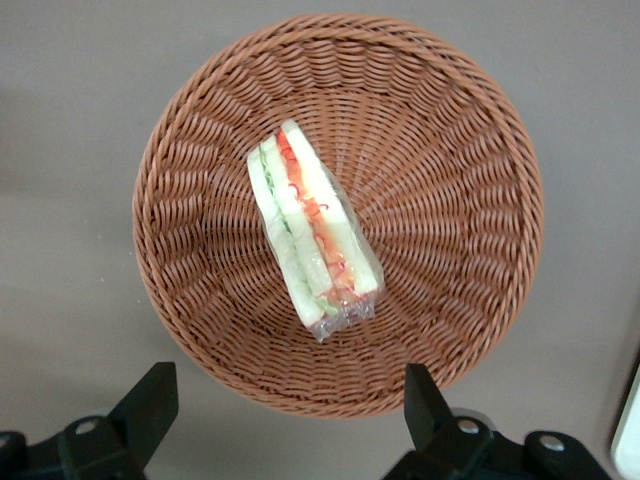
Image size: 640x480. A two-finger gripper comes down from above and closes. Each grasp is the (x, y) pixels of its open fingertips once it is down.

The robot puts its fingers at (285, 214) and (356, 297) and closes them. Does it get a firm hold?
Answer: No

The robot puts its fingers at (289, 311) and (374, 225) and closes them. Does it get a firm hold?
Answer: Yes

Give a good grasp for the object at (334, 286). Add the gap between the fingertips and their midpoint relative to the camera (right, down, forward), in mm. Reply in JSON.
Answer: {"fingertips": [[278, 288], [367, 223]], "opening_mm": 66, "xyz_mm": [0, 7, 231]}

